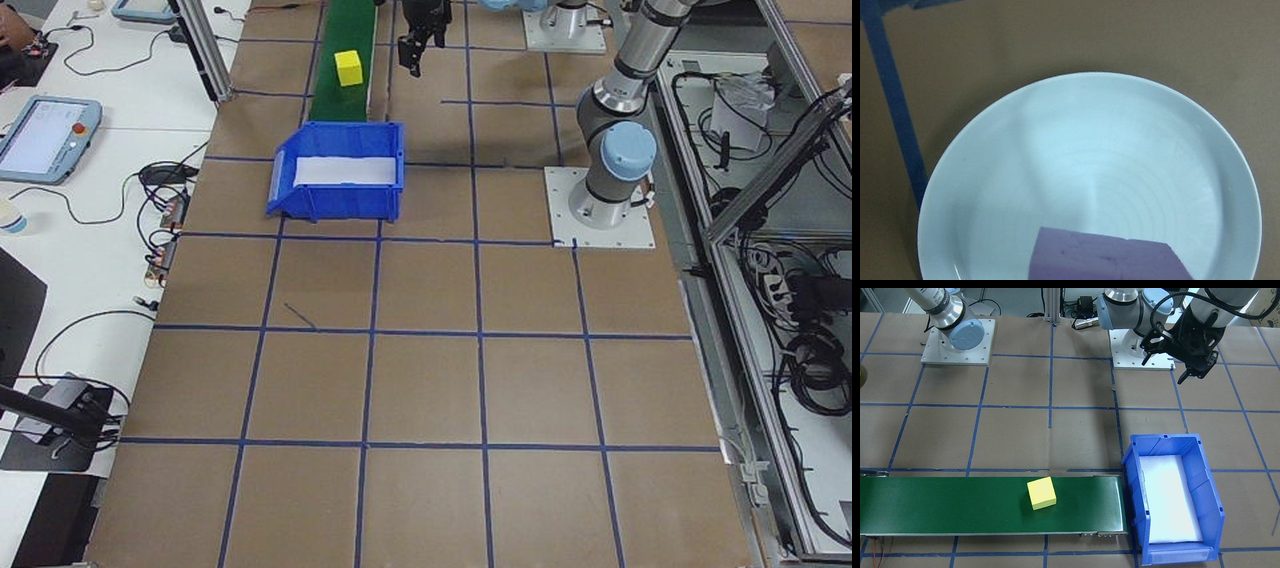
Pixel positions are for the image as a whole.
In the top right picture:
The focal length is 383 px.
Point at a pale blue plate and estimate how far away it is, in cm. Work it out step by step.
Location: (1089, 206)
Edge pixels: (919, 214), (1258, 193)
Span in pixels = sqrt((1258 - 919)^2 + (214 - 193)^2) = 340 px
Physical span ≈ 19.3 cm
Depth = focal length * physical span / span in pixels = 383 * 19.3 / 340 = 21.7 cm
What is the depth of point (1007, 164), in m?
0.214
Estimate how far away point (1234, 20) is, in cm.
21.4
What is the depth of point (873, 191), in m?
0.217
